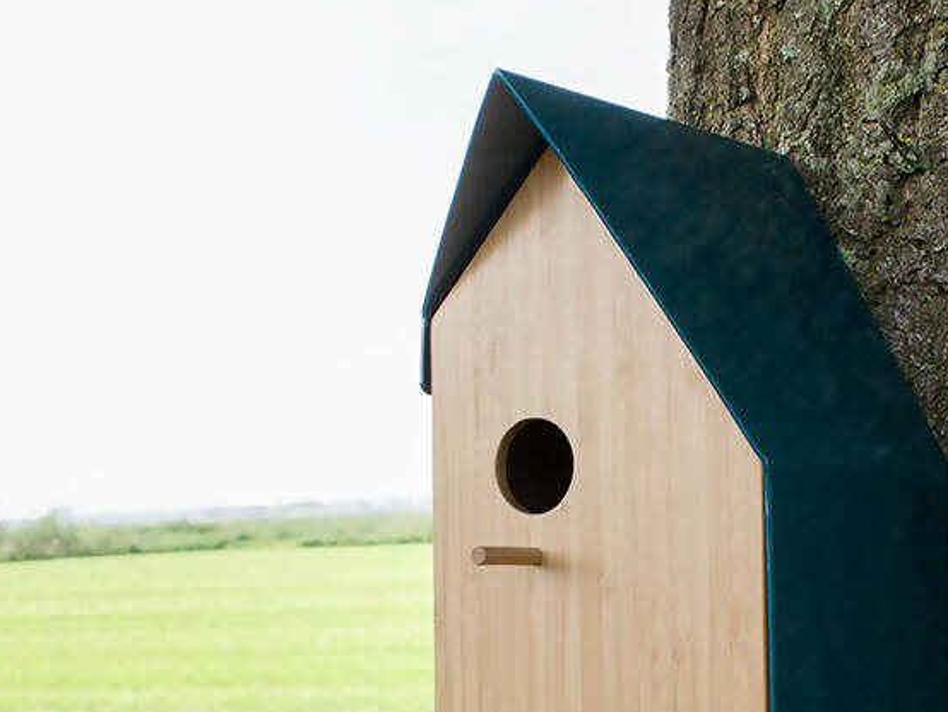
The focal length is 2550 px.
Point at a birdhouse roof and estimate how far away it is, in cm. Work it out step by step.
Position in the image: (705, 267)
Edge pixels: (485, 103), (947, 473)
Size in the image = sqrt((947 - 485)^2 + (473 - 103)^2) = 592 px
Actual size: about 21.6 cm
Depth = focal length * actual size / size in the image = 2550 * 21.6 / 592 = 93.0 cm
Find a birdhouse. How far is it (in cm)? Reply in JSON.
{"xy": [669, 505], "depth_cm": 90.4}
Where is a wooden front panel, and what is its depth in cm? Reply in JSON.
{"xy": [616, 562], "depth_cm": 91.7}
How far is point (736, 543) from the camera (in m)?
0.89
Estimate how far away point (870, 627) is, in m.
0.90
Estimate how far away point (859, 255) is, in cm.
95.9
